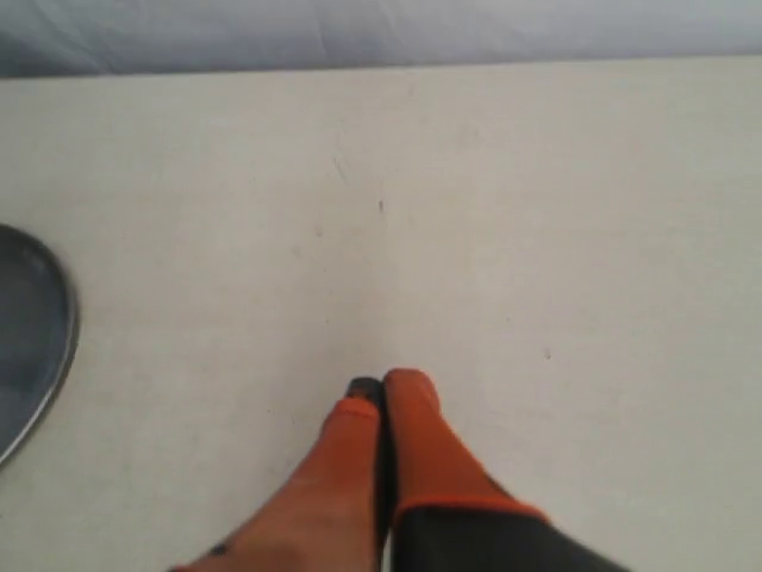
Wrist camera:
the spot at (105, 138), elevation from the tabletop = 0 cm.
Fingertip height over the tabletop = 28 cm.
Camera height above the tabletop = 40 cm.
